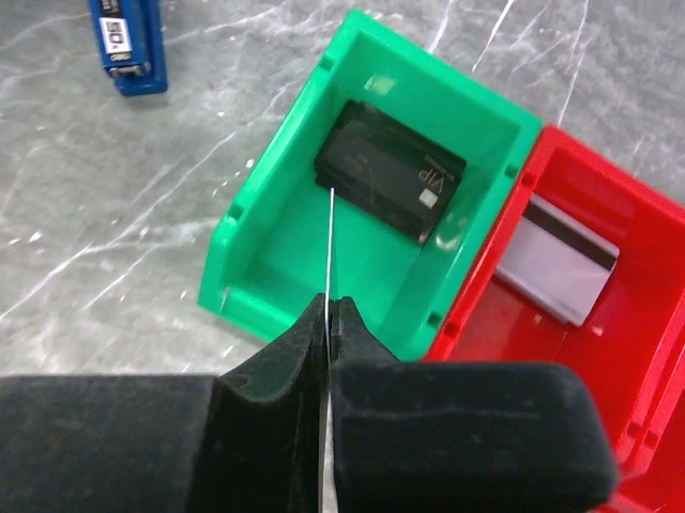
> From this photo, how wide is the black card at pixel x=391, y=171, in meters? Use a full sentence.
A grasp on the black card at pixel x=391, y=171 requires a jaw opening of about 0.065m.
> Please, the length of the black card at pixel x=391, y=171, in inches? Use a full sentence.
The real-world length of the black card at pixel x=391, y=171 comes to approximately 3.6in.
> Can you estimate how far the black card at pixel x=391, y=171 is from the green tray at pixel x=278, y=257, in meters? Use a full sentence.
Taking depth into account, the green tray at pixel x=278, y=257 and the black card at pixel x=391, y=171 are 0.095m apart.
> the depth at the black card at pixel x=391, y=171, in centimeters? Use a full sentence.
Measured from the camera, the black card at pixel x=391, y=171 is 28.4cm away.
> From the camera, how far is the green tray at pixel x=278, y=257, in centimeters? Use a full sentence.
From where the picture was taken, the green tray at pixel x=278, y=257 is about 28.2cm away.
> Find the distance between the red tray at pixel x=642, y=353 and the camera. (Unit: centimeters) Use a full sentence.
The red tray at pixel x=642, y=353 has a depth from the camera of 23.4cm.
